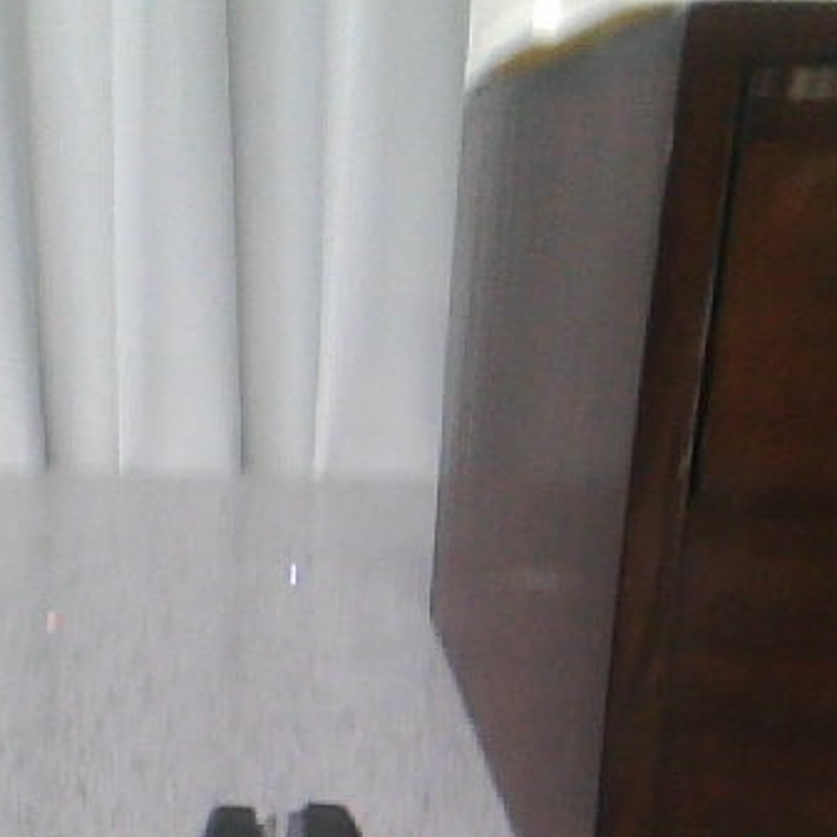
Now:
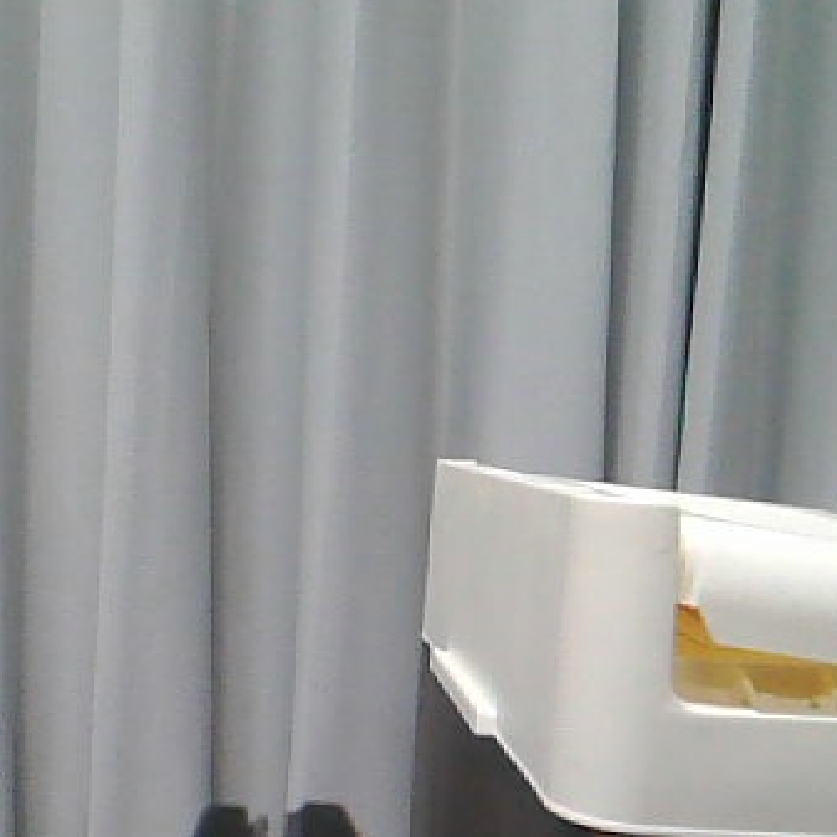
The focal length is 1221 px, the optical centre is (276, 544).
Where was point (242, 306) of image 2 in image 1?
out of view
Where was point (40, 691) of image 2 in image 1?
[61, 292]
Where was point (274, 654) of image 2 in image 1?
[302, 246]
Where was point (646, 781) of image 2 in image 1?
out of view
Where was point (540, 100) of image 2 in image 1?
out of view
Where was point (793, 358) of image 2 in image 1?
out of view
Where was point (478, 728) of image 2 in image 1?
[533, 42]
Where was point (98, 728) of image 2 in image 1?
[122, 325]
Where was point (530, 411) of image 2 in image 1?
out of view
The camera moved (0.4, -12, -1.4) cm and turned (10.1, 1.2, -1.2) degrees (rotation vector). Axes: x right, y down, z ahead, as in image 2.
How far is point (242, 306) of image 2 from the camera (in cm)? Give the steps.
Same point in image 1: out of view, so can't triangulate
Depth: about 77.5 cm
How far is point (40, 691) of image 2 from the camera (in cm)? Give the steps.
Same point in image 1: (61, 292)
Lens distortion: small
With the camera's turn undone = (61, 292) rotated by (-10.1, -1.2, 1.2) degrees = (42, 506)
Parallax in y = 506 - 691 = -185 px
Pixels from centre = 506 - 544 = -38 px
Depth = (focal length * move down - pixels from centre * move ahead) / parallax = (1221 * (-12) - (-38) * (-1.4)) / (-185) = (-14652 - 53.2) / (-185) = -14705.2 / (-185) = 79.5 cm
